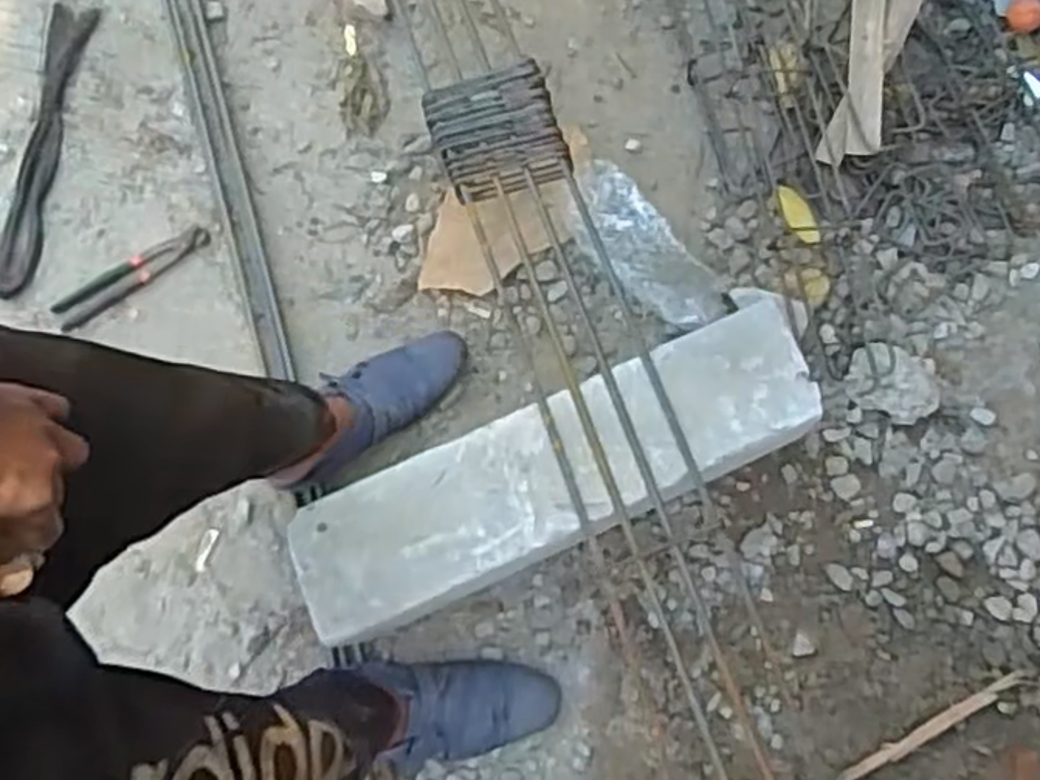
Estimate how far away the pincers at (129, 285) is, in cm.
133.8
